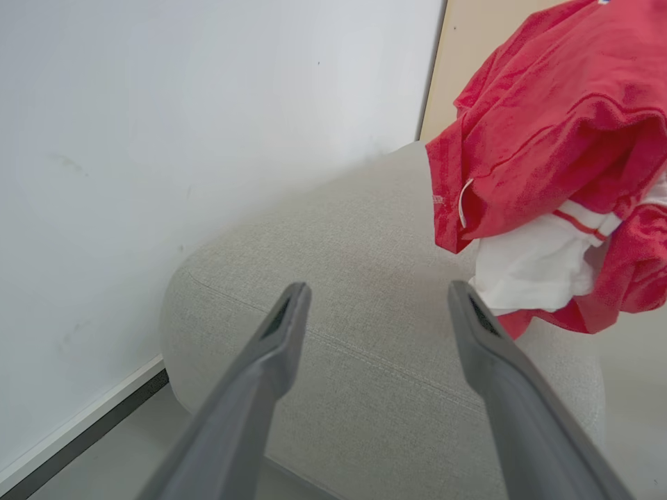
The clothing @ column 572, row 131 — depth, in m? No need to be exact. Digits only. 0.16
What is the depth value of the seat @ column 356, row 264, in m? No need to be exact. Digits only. 0.44
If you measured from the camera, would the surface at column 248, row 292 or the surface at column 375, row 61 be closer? surface at column 248, row 292
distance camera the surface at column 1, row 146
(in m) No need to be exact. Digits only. 0.37
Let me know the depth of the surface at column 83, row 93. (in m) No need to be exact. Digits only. 0.42
